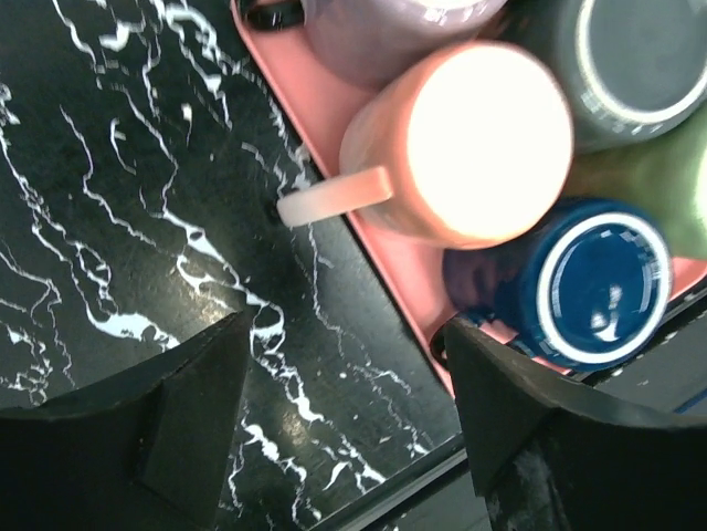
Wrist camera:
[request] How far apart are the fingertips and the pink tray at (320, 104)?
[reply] 14.4 cm
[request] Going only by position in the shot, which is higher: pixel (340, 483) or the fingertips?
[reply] the fingertips
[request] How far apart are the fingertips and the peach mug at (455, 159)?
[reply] 7.5 cm
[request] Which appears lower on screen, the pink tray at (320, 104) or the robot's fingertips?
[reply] the robot's fingertips
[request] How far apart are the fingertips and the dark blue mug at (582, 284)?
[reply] 11.6 cm
